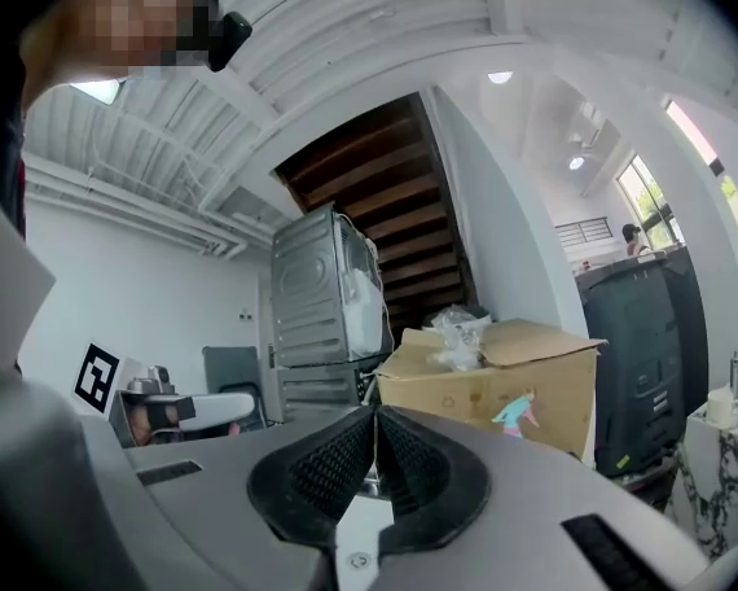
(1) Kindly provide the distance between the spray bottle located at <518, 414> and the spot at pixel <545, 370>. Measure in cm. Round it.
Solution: I'd say 11cm.
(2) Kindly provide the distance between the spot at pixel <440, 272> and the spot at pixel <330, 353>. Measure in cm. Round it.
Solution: I'd say 167cm.
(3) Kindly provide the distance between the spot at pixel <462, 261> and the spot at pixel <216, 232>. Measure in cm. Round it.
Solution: I'd say 265cm.
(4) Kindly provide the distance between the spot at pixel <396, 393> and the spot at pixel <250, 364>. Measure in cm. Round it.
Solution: I'd say 213cm.
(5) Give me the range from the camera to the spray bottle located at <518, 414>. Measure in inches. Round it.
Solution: Somewhere near 11in.
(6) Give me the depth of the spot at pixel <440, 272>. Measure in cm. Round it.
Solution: Estimated at 211cm.
